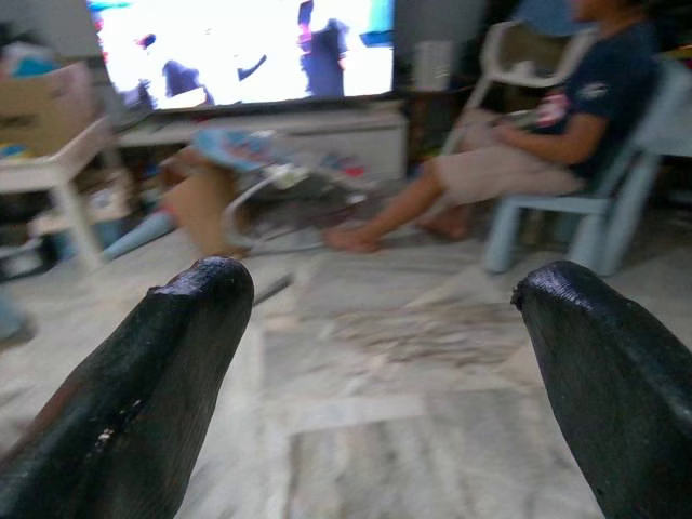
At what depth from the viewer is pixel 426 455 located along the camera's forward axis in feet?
3.010

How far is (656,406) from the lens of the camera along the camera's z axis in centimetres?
6.1

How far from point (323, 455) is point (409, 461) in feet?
0.586

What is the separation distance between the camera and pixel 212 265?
98 millimetres

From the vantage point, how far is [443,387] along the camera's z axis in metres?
1.054

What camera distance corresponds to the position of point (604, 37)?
1.114 meters

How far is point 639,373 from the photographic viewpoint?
0.064 meters

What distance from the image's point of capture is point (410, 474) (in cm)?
88.9

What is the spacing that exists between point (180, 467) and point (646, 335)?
78mm

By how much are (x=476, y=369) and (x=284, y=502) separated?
54.5 cm

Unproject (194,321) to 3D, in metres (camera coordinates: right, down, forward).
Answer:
(-0.026, 0.012, 0.074)

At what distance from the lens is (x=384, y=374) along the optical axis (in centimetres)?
109.3

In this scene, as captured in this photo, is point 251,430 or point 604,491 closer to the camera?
point 604,491

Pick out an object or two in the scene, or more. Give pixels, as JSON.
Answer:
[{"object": "bright TV", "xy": [238, 49]}]

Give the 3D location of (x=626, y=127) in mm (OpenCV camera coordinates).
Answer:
(705, -316, 1100)

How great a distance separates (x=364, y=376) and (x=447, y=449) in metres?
0.257

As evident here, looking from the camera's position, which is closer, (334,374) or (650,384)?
(650,384)

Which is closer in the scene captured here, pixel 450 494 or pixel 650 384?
pixel 650 384
